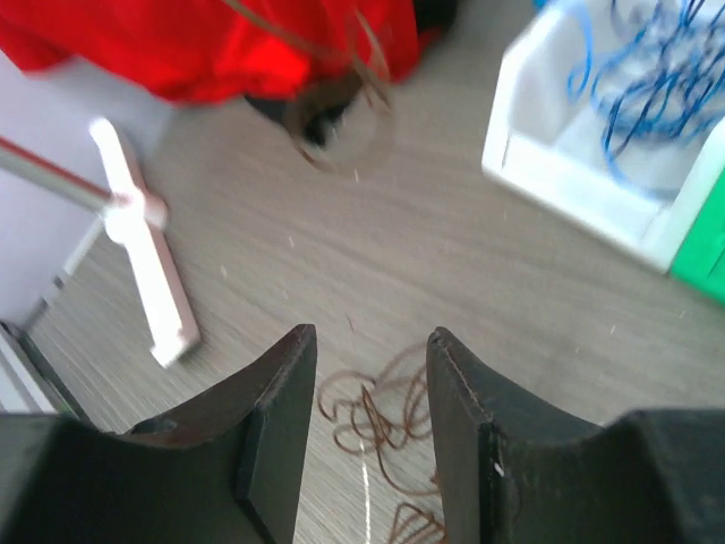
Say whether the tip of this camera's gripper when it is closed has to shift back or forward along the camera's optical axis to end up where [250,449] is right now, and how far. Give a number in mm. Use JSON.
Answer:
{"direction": "back", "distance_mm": 76}

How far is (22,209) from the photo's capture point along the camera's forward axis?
0.57m

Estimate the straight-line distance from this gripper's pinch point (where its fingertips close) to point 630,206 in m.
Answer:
0.16

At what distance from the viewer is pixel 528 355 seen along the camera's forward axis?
0.875 feet

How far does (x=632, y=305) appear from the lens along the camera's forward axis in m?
0.25

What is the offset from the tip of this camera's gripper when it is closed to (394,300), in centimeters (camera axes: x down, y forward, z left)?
(-0.1, 17.4, -2.0)

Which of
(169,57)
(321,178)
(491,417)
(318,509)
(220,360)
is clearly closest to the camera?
(491,417)

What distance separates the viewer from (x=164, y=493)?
51 mm

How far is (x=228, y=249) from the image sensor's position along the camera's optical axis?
1.399 ft

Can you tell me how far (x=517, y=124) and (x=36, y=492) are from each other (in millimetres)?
286

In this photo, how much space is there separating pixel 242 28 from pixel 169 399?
315 mm

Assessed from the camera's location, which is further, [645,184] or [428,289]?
[428,289]

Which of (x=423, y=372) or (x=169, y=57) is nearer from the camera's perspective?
(x=423, y=372)

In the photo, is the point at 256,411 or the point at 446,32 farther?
the point at 446,32

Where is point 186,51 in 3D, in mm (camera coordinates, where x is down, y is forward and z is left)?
(-208, 467, 166)

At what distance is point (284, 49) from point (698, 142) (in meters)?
0.31

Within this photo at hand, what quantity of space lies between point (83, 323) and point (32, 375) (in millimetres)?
77

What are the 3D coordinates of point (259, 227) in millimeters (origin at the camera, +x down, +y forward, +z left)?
(-38, 418, 86)

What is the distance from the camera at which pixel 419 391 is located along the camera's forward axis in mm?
290

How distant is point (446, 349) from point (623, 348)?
170 millimetres

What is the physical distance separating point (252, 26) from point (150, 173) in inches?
8.29

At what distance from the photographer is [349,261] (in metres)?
0.36

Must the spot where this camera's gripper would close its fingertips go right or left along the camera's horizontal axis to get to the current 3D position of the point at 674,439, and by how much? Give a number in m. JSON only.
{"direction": "right", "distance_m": 0.019}

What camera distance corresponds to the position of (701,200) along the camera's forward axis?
0.20 m

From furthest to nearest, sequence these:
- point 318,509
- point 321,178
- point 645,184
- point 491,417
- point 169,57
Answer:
point 169,57 → point 321,178 → point 318,509 → point 645,184 → point 491,417

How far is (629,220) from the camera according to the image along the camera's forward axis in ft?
0.76

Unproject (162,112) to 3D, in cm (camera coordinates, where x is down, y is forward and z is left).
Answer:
(-18.7, 58.2, 23.4)
